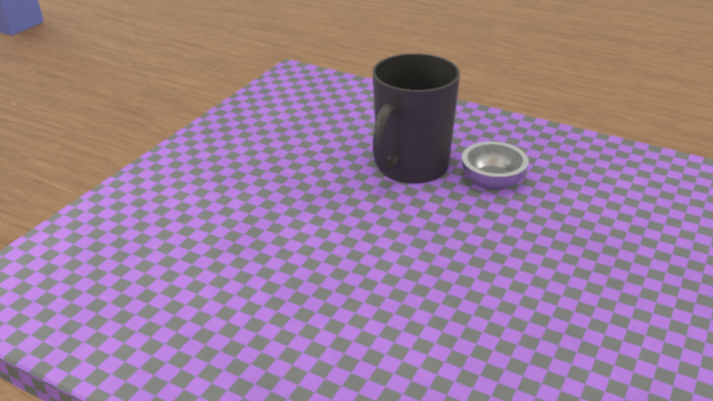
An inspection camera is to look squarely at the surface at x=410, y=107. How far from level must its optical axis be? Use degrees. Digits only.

2

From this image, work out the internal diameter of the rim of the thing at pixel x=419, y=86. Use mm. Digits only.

74

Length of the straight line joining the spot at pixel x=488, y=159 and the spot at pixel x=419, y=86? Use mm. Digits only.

97

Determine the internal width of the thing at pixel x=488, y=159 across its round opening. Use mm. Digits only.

51

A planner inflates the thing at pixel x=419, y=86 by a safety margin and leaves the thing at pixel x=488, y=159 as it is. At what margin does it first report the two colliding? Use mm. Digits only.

12

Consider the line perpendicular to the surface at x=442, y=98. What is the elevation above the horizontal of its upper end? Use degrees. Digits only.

2

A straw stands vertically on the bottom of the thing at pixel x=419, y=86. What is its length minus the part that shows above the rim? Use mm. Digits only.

89

